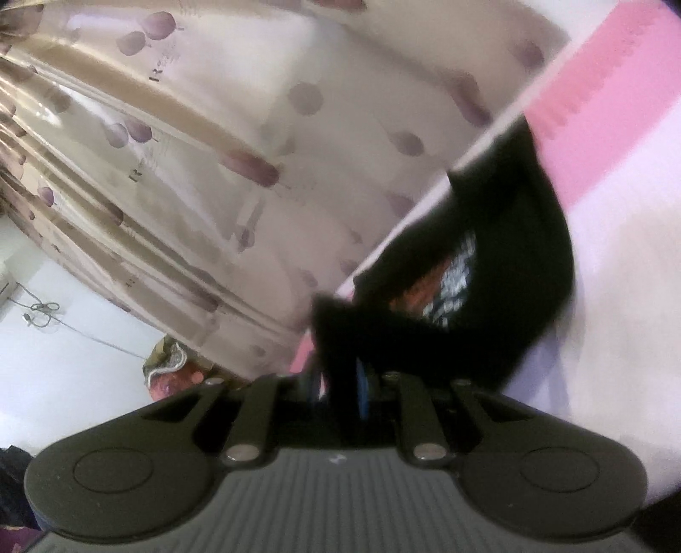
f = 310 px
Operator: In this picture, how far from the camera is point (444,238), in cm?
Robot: Approximately 41.4 cm
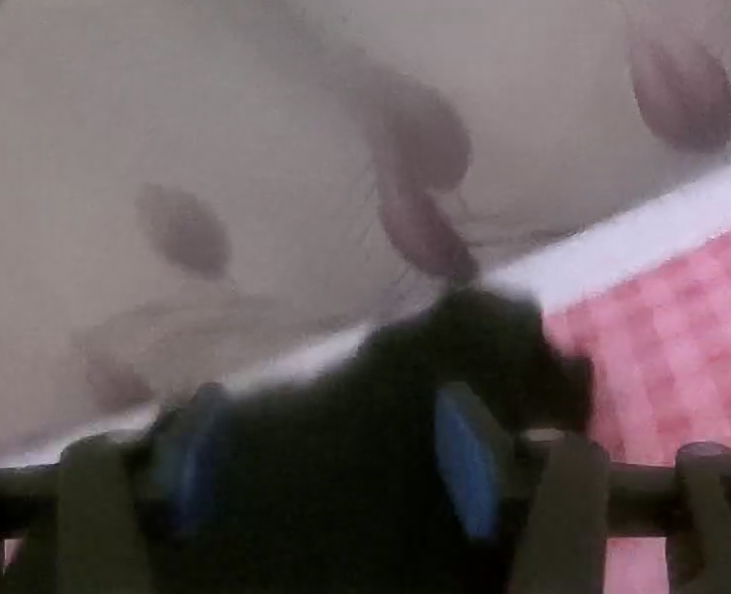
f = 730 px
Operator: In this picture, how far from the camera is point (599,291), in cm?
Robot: Approximately 35.4 cm
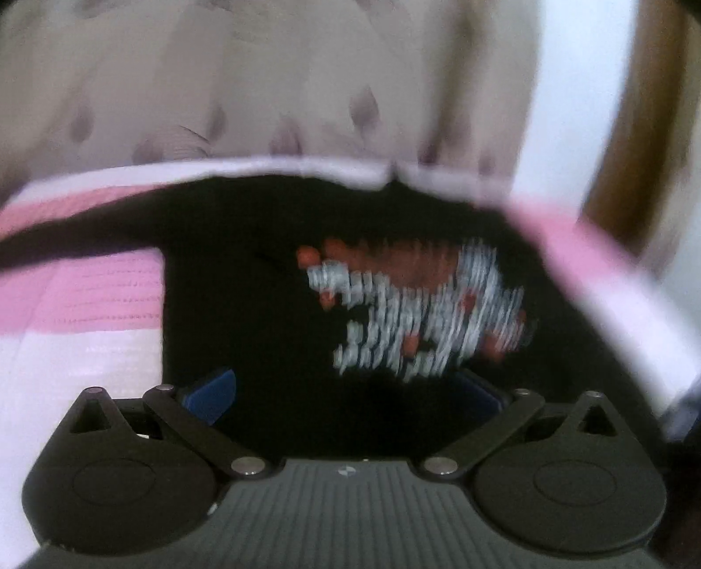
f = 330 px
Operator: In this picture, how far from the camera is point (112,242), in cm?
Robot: Approximately 27.6 cm
